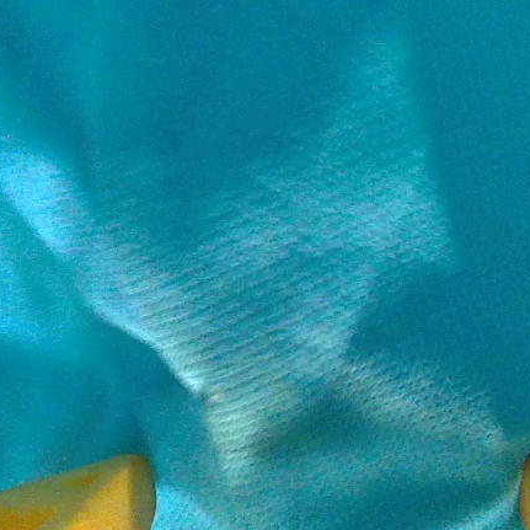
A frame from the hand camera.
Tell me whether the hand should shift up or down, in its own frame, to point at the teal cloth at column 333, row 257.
Up.

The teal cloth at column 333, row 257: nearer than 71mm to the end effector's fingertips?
Yes.

